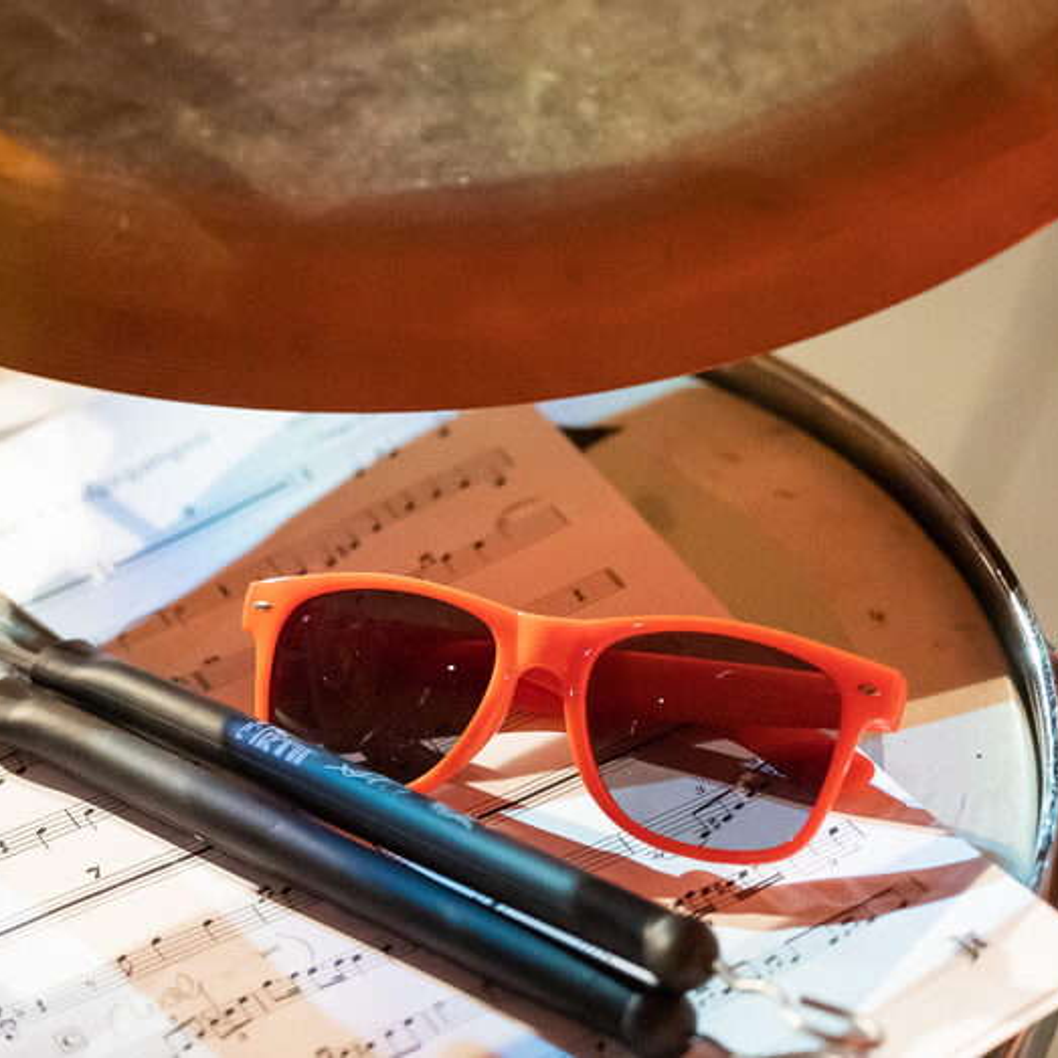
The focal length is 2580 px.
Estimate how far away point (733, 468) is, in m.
0.623
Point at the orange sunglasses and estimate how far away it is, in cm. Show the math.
Pixel: (611, 682)
Endpoints: (241, 622), (897, 725)
Size in the image = sqrt((897 - 241)^2 + (725 - 622)^2) = 664 px
Real size ≈ 14.2 cm
Distance from the camera = focal length * real size / size in the image = 2580 * 14.2 / 664 = 55.2 cm
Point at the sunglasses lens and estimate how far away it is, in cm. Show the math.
Pixel: (713, 737)
Endpoints: (587, 694), (824, 775)
Size in the image = sqrt((824 - 587)^2 + (775 - 694)^2) = 250 px
Real size ≈ 5.3 cm
Distance from the camera = focal length * real size / size in the image = 2580 * 5.3 / 250 = 54.7 cm
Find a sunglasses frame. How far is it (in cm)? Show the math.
Pixel: (569, 682)
Endpoints: (241, 615), (891, 731)
Size in the image = sqrt((891 - 241)^2 + (731 - 615)^2) = 660 px
Real size ≈ 14.2 cm
Distance from the camera = focal length * real size / size in the image = 2580 * 14.2 / 660 = 55.5 cm
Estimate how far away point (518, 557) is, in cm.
59.7
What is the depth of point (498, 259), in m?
0.457
